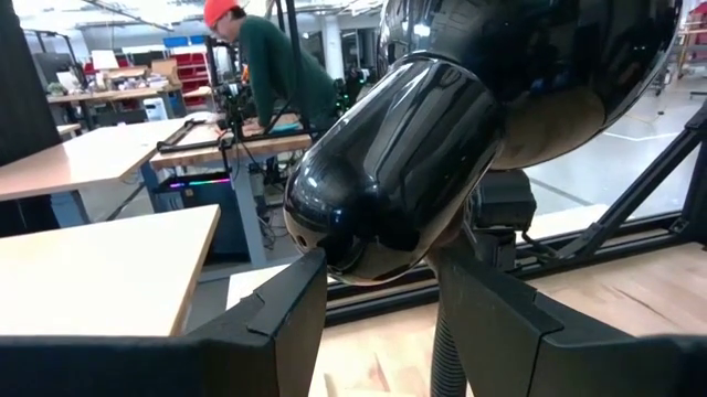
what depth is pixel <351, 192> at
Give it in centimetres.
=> around 10.1 cm
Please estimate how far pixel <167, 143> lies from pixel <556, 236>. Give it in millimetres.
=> around 1827 mm
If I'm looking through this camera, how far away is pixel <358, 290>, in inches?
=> around 20.4 in
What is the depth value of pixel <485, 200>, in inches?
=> around 18.8 in
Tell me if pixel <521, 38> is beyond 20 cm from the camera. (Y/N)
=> N
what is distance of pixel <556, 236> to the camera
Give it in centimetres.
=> around 58.3 cm
